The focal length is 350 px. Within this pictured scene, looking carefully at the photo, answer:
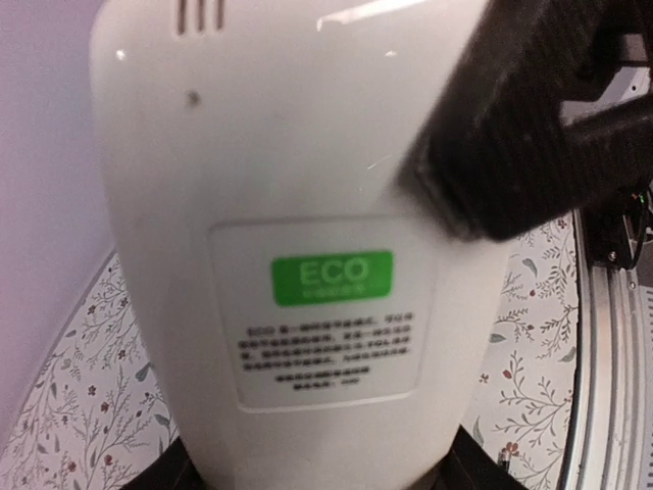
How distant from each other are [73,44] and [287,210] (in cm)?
64.7

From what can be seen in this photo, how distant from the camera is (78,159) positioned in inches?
19.00

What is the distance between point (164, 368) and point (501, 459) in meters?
0.338

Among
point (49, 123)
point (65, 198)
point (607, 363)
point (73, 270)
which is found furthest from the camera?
point (73, 270)

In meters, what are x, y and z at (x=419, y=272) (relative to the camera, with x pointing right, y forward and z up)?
(0.012, 0.041, -0.004)

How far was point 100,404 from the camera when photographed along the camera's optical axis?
37.0 centimetres

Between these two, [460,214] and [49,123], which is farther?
[49,123]

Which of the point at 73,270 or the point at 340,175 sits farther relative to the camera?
the point at 73,270

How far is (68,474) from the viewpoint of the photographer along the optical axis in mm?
307

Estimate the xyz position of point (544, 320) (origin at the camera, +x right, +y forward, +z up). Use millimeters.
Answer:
(245, 327, -89)

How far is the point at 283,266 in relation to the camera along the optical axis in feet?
0.131

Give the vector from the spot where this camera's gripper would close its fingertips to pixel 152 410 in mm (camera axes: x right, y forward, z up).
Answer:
(-209, 264, -156)

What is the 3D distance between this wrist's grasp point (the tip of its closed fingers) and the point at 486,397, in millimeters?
279

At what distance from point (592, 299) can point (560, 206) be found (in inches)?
16.30

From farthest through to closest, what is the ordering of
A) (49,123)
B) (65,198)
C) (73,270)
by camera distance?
(73,270) → (65,198) → (49,123)

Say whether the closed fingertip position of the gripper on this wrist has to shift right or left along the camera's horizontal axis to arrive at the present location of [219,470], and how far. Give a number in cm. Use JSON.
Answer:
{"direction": "left", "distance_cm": 2.1}

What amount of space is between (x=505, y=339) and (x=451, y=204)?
0.357 m

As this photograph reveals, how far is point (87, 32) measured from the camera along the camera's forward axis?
1.410 ft

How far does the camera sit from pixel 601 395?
256 mm

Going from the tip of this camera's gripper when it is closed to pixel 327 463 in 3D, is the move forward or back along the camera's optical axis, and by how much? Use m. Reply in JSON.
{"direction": "back", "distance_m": 0.040}

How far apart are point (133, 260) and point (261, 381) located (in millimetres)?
24

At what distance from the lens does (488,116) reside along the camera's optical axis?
0.029 meters

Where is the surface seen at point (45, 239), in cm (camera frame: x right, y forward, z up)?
(-45.5, 44.5, 0.1)

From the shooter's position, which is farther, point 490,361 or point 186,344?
point 490,361

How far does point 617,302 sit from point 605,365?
0.084 metres

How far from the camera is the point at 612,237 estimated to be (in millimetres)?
348

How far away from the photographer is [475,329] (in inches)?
1.80
